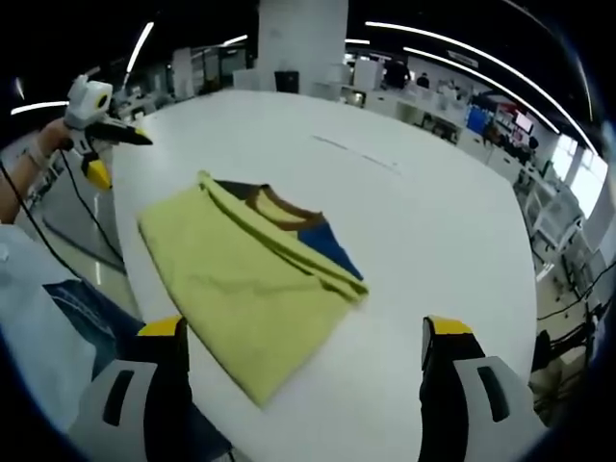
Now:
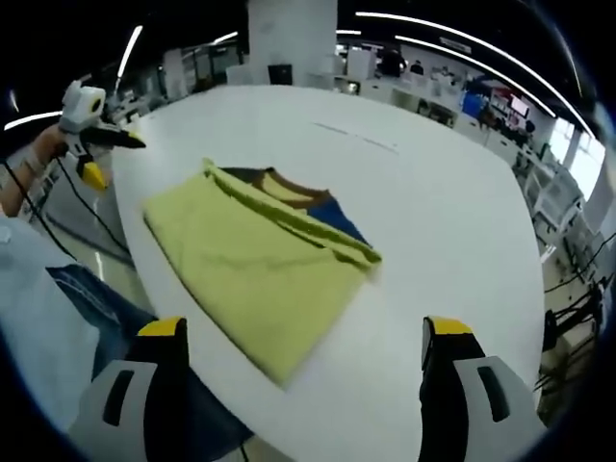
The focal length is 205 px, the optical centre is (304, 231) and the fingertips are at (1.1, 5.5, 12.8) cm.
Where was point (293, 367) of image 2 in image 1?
[273, 390]
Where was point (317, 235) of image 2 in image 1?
[305, 262]
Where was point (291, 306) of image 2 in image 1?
[274, 333]
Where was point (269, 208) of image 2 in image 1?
[259, 230]
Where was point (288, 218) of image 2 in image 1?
[278, 241]
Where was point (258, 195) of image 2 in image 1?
[250, 215]
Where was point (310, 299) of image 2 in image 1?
[294, 327]
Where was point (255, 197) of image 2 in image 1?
[246, 218]
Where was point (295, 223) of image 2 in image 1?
[285, 249]
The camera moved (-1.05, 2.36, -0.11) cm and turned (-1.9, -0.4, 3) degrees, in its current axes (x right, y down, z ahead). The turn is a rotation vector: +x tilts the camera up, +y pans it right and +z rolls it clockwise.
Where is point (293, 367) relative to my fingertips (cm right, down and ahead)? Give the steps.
Same point in image 1: (273, 390)
Lens distortion: too large to triangulate
Estimated depth ≈ 15.2 cm
Right of the camera ≈ -1.0 cm
Down from the camera ≈ 12.0 cm
From the fingertips = (right, down, depth) - fingertips = (-1.0, 12.0, 15.2) - (1.1, 5.5, 12.8) = (-2.1, 6.5, 2.4) cm
Between the fingers? no
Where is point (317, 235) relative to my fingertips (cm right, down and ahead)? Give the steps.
Same point in image 1: (305, 262)
Lens distortion: small
Corrected for the turn = (305, 262) rotated by (1.9, 0.4, -3) degrees = (308, 255)
Parallax in y = 255 - 235 = 20 px
Pixels from centre = 255 - 231 = 24 px
Depth = (focal length × move down - pixels from centre × move ahead) / parallax = (205 × 2.36 - 24 × (-0.11)) / 20 = (483.8 - (-2.64)) / 20 = 486.44 / 20 = 24.3 cm
Right of the camera = (x - centre x) × depth / focal length = (317 - 304) × 24.3 / 205 = 1.5 cm
Down from the camera = (y - centre y) × depth / focal length = (235 - 231) × 24.3 / 205 = 0.5 cm
From the fingertips = (right, down, depth) - fingertips = (1.5, 0.5, 24.3) - (1.1, 5.5, 12.8) = (0.4, -5.0, 11.5) cm
Between the fingers? no
